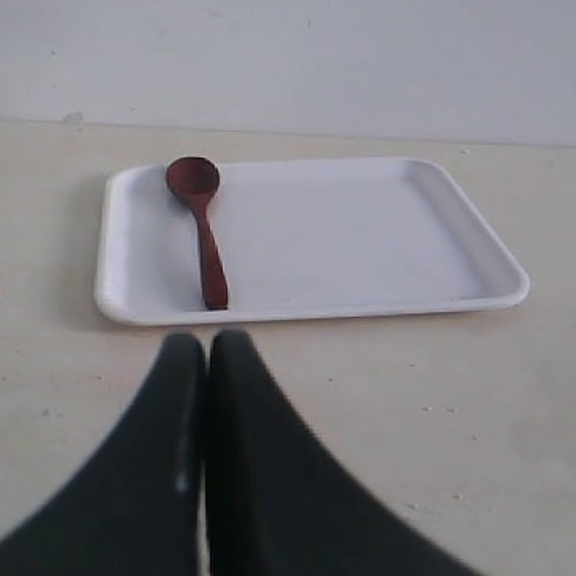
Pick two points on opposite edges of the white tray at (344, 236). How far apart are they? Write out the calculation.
Real span ≈ 26.3 cm
Edges: (100, 248), (495, 234)
Apparent span = sqrt((495 - 100)^2 + (248 - 234)^2) = 395 px
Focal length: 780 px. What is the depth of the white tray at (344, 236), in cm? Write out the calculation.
Distance = focal length * real span / apparent span = 780 * 26.3 / 395 = 51.9 cm
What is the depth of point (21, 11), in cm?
67.6
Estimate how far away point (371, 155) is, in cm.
65.9
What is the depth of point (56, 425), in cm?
39.0
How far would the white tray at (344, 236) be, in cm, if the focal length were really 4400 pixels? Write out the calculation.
Distance = focal length * real span / apparent span = 4400 * 26.3 / 395 = 293.0 cm
